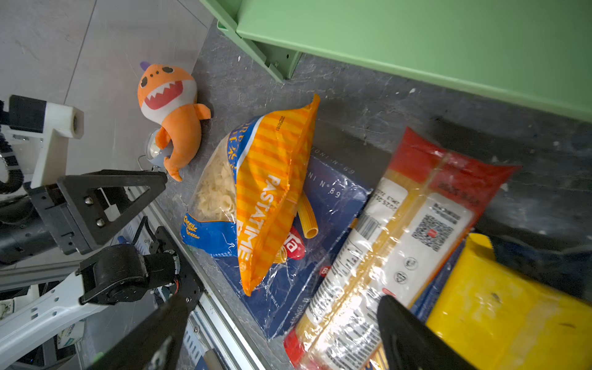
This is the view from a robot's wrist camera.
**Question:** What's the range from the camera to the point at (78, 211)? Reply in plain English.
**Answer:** I'd say 18.3 centimetres.

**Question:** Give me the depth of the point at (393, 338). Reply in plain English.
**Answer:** It's 8.1 centimetres away.

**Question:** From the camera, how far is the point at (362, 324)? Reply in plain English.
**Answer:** Close to 20.1 centimetres.

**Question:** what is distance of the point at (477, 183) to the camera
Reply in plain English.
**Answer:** Roughly 16.7 centimetres from the viewpoint.

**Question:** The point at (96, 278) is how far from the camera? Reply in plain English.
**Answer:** The depth is 33.0 centimetres.

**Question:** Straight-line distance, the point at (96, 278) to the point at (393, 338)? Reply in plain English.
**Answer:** Somewhere around 43.1 centimetres.

